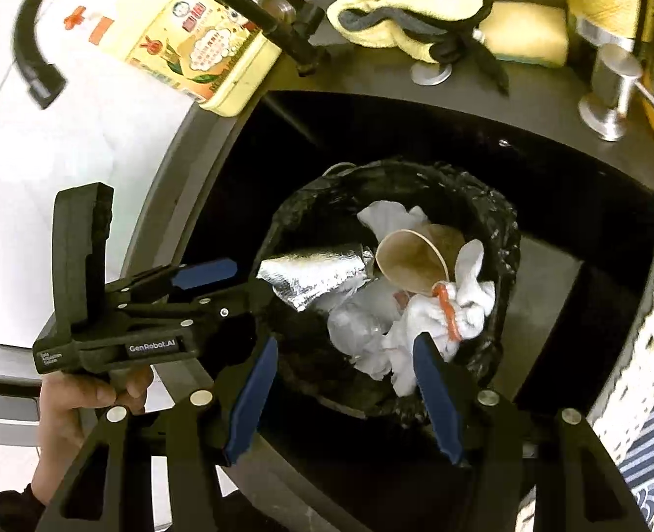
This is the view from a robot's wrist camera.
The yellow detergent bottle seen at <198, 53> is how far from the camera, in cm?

24.7

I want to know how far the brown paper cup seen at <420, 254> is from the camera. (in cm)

27.6

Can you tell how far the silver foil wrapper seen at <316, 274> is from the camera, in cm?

29.6

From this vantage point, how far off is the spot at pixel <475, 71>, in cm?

17.7

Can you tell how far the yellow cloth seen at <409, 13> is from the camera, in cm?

17.5

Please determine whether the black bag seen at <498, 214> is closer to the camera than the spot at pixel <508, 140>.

No.

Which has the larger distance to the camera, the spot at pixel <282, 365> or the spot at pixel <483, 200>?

spot at pixel <282, 365>

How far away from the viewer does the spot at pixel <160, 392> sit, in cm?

52.2

